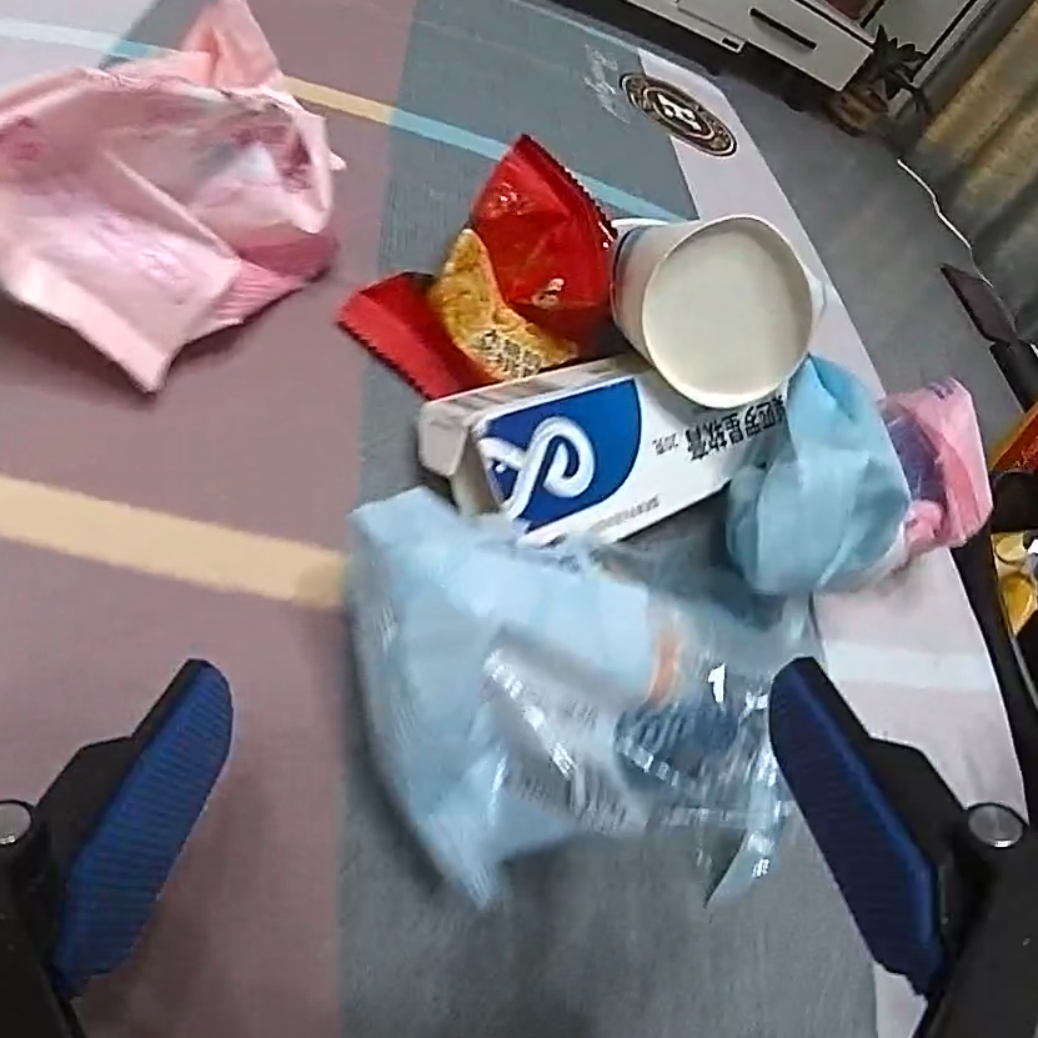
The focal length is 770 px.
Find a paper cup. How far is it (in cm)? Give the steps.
Pixel: (723, 306)
Edge pixels: (711, 220), (721, 410)
Apparent size = √((721 - 711)² + (410 - 220)²) = 190 px
Physical size ≈ 5.3 cm
Distance from the camera = focal length × physical size / apparent size = 770 × 5.3 / 190 = 21.5 cm
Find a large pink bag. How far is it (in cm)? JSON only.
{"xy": [130, 225], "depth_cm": 16.7}
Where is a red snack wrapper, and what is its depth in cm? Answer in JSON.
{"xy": [517, 275], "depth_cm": 23.7}
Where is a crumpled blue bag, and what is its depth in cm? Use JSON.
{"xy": [817, 487], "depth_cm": 18.2}
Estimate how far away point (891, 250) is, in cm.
170.5
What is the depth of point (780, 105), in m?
1.968
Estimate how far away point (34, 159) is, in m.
0.142
